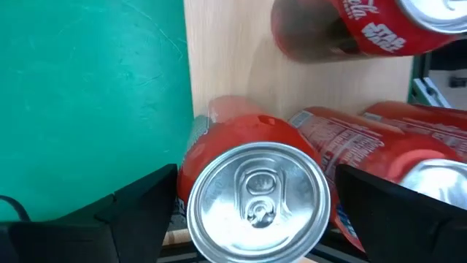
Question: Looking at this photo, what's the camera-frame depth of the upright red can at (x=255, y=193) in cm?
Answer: 8.4

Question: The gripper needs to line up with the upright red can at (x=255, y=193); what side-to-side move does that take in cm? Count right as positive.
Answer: -0.3

